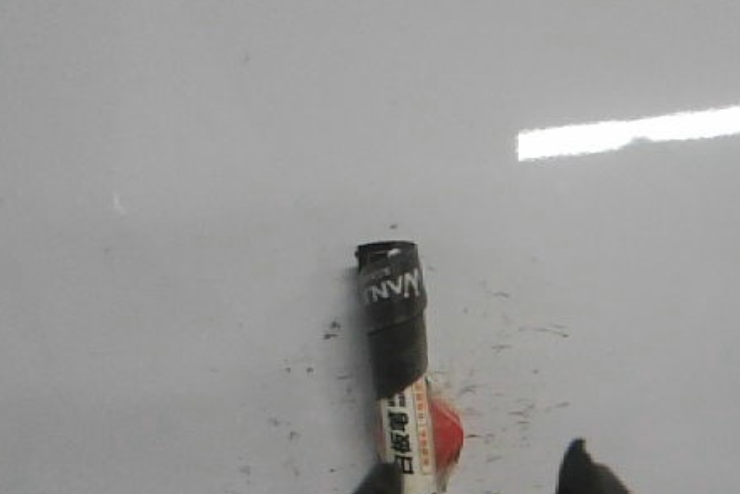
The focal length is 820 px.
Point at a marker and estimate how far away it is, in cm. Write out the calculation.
Pixel: (388, 264)
Opposite edges: (381, 451), (434, 444)
Size in pixels = √((434 − 381)² + (451 − 444)²) = 53 px
Real size ≈ 1.7 cm
Depth = focal length × real size ÷ size in pixels = 820 × 1.7 ÷ 53 = 26.3 cm
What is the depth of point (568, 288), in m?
0.279
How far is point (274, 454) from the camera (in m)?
0.284
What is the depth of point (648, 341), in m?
0.284
